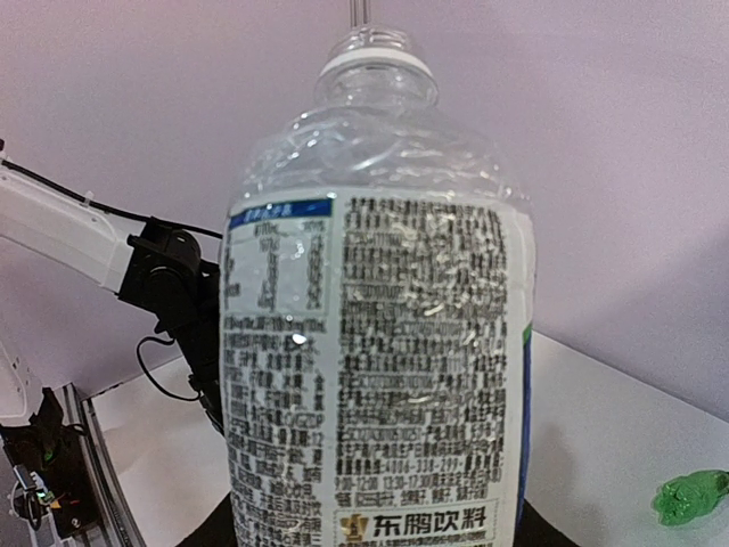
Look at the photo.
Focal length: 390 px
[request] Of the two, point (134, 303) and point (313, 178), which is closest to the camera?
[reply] point (313, 178)
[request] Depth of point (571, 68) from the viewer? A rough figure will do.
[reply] about 48 cm
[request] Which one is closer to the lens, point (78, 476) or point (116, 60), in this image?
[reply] point (78, 476)
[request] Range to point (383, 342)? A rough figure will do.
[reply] about 5 cm
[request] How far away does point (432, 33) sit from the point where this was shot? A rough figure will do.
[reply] about 63 cm
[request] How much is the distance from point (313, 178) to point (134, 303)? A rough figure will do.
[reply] about 31 cm
